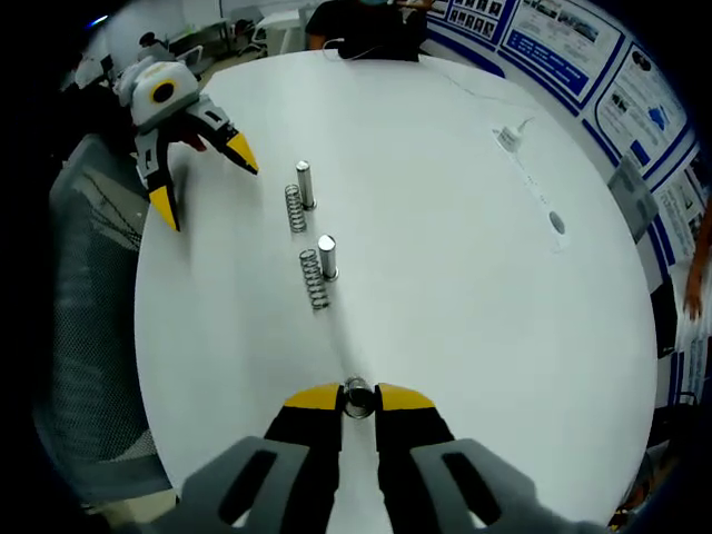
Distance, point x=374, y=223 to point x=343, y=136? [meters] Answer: 0.147 meters
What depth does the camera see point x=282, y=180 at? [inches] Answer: 9.4 inches
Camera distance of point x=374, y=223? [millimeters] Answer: 230 millimeters
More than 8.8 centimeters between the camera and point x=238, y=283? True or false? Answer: true
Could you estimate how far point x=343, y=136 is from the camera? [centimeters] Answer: 27.5 centimeters
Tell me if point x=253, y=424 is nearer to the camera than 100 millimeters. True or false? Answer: false
